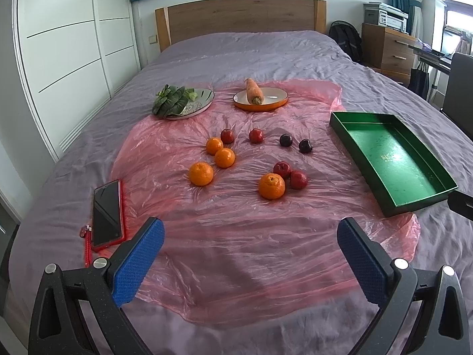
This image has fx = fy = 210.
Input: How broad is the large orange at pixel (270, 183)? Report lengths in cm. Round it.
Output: I'd put it at 4 cm.
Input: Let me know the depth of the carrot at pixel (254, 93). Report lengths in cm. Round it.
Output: The camera is 57 cm from the carrot at pixel (254, 93).
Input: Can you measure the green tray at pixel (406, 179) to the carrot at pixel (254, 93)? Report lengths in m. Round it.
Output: approx 0.46 m
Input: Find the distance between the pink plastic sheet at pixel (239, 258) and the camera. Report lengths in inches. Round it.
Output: About 10 in.
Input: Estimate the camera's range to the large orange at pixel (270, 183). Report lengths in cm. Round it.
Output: Estimated at 33 cm.
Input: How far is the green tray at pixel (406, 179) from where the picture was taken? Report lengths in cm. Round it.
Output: Looks like 33 cm.
